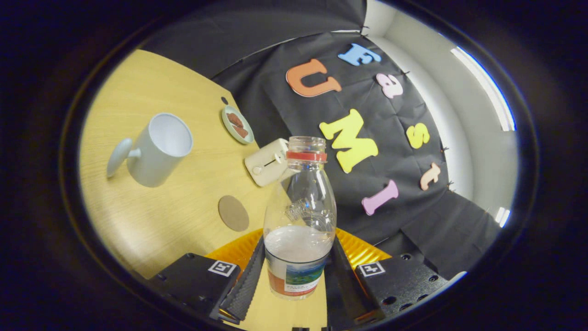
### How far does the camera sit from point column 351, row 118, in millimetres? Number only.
829

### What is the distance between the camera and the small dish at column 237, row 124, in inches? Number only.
23.8

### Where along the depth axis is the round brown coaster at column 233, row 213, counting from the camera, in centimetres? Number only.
31.9

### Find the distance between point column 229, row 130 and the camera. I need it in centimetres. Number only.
50.9

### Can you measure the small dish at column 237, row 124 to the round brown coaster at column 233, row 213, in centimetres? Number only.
46.8

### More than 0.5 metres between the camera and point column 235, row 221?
no

